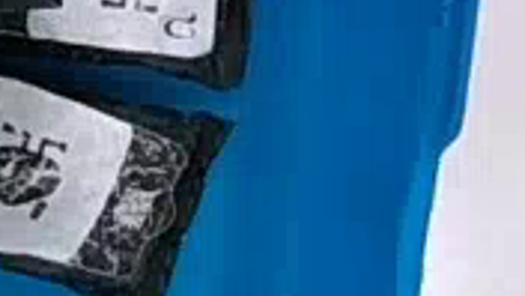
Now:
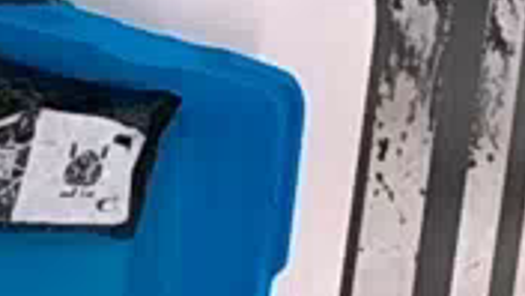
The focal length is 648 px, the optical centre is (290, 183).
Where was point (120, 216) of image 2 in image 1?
[204, 47]
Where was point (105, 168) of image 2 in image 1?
out of view
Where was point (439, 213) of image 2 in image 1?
out of view
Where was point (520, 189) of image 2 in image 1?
out of view
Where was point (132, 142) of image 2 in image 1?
out of view
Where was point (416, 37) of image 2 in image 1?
out of view
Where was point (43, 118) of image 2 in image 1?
out of view
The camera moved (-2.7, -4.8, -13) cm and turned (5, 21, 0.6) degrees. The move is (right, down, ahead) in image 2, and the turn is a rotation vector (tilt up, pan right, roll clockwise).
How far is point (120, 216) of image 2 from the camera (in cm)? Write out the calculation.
In image 1: (204, 47)
Lens distortion: small
With the camera's turn undone = (204, 47) rotated by (-5, -21, -0.6) degrees = (-61, 95)
Shift in x = -61 - 120 = -181 px
Pixels from centre = -61 - 290 = -351 px
Depth = (focal length * move right - pixels from centre * move ahead) / shift = (648 * (-2.7) - (-351) * (-13)) / (-181) = (-1749.6 - 4563) / (-181) = -6312.6 / (-181) = 34.9 cm
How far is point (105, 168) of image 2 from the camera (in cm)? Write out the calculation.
In image 1: out of view, so can't triangulate
Depth ~ 33.2 cm
